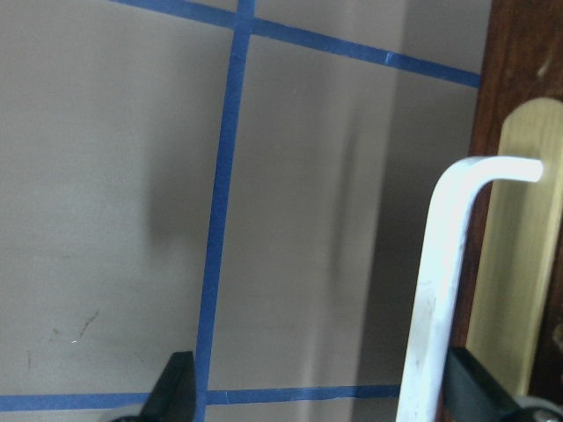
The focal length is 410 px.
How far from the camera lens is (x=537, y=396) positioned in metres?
0.133

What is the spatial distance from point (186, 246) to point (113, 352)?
0.078 metres

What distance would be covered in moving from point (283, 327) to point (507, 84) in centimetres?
19.9

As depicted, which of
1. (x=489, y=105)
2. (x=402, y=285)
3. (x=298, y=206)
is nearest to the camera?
(x=489, y=105)

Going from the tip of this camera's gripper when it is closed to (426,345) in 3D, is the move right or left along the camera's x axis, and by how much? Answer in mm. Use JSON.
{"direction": "right", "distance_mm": 35}

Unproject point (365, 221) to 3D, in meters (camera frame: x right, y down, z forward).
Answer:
(0.058, 0.006, 0.289)

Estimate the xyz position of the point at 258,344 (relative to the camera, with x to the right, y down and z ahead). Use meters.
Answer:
(-0.017, 0.090, 0.278)

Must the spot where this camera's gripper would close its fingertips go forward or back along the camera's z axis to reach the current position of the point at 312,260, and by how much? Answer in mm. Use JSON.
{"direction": "forward", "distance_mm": 121}

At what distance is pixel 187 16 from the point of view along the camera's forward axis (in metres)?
0.238

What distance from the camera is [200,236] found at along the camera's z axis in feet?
0.844

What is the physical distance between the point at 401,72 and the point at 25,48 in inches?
9.04

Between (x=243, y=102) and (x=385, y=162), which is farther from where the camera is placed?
(x=385, y=162)

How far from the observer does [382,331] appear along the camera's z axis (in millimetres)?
305

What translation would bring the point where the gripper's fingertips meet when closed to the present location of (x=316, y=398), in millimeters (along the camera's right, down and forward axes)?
(11, 78, 136)

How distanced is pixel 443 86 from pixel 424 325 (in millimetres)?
214

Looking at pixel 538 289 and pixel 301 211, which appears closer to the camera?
pixel 538 289

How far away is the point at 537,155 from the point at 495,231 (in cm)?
3.0

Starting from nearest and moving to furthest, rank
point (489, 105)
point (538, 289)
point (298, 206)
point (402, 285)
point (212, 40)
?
point (538, 289)
point (489, 105)
point (212, 40)
point (298, 206)
point (402, 285)

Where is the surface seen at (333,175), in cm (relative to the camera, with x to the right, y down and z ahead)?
(3.4, -2.5, 27.8)

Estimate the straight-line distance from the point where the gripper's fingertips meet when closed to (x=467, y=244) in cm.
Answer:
7.5

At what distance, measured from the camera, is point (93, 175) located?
235mm

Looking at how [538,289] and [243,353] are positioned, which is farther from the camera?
[243,353]

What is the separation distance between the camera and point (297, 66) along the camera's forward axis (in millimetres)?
261

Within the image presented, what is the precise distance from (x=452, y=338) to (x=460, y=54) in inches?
8.58

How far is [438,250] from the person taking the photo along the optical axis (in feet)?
0.435

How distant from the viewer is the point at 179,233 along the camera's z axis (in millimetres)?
253

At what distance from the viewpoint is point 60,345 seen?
24.2cm
